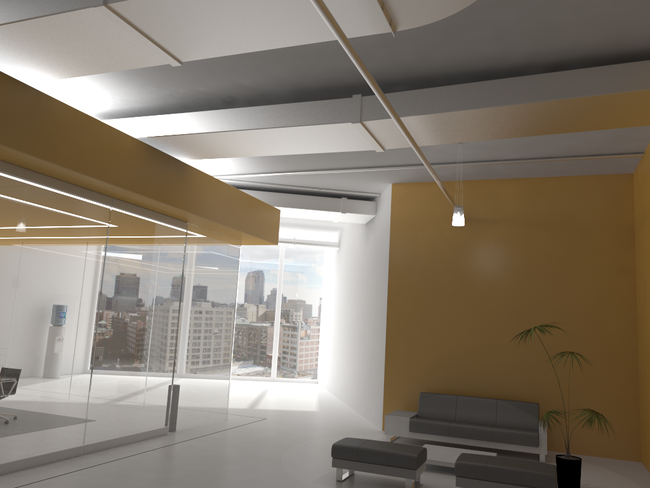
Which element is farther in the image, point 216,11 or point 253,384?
point 253,384

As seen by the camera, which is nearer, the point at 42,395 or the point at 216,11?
the point at 216,11

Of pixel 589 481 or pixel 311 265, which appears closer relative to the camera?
pixel 589 481

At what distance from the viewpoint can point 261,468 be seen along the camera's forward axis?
269 inches

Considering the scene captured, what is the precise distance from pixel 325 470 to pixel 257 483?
3.51ft

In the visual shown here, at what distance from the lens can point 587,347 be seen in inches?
354

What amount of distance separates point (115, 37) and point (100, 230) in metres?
3.11

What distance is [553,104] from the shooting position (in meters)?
5.64

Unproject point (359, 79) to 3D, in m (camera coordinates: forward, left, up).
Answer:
(6.33, -0.39, 1.84)

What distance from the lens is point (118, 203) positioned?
7.60 meters

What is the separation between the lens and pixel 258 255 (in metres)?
18.2

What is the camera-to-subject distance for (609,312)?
897 centimetres

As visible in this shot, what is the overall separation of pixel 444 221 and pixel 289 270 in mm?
8818

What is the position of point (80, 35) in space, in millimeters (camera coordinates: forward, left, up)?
(4878, 2120, 1807)

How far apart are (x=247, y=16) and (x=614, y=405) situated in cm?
793

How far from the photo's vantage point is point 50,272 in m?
6.57

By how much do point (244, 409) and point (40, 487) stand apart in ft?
20.0

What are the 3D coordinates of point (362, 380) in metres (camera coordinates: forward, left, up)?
(11.75, -0.79, -2.86)

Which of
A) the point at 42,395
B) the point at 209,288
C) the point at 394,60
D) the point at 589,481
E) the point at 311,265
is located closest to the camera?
the point at 394,60

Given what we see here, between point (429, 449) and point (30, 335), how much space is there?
5.30 metres

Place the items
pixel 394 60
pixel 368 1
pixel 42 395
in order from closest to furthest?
1. pixel 368 1
2. pixel 394 60
3. pixel 42 395

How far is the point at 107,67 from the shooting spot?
5469mm

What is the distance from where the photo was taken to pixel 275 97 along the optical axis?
6.95 m
